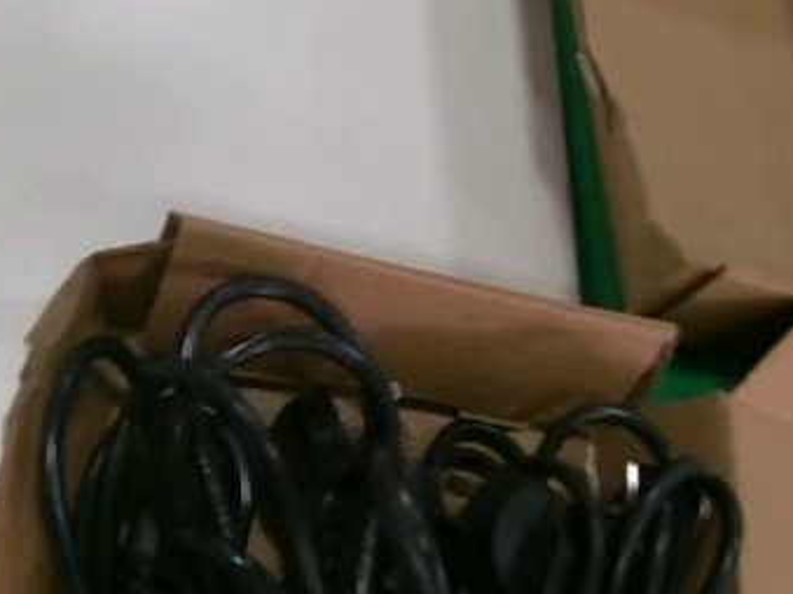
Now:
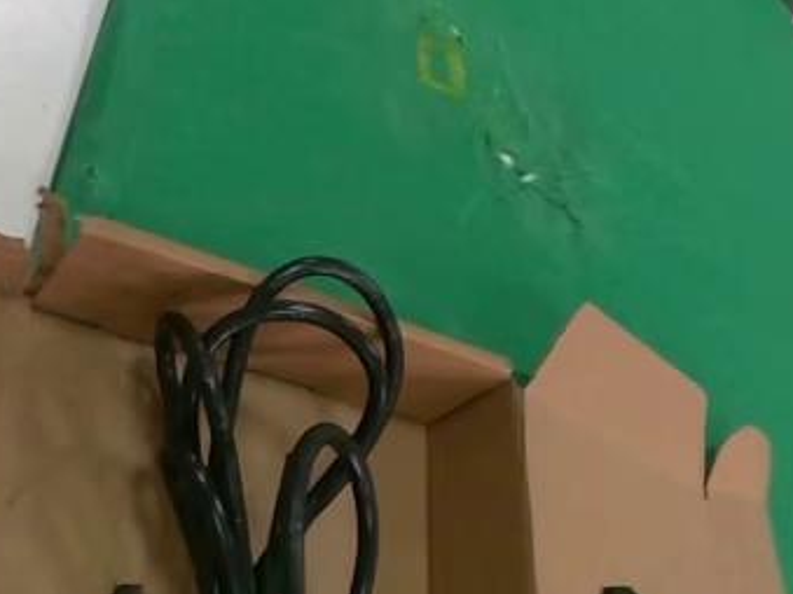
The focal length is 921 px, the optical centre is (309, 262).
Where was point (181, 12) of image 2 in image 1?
out of view
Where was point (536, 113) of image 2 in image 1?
out of view
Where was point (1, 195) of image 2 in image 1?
out of view
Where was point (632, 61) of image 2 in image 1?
out of view
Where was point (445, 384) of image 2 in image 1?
out of view
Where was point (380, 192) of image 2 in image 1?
out of view
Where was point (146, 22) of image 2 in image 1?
out of view
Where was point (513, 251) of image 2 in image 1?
out of view
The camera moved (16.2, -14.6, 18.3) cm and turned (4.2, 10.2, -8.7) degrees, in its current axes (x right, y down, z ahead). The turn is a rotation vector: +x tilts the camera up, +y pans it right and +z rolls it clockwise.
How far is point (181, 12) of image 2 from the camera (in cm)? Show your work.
Same point in image 1: out of view, so can't triangulate
Depth by eye ≈ 41.1 cm
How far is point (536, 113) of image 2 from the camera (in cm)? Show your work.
Same point in image 1: out of view, so can't triangulate
Depth by eye ≈ 52.7 cm
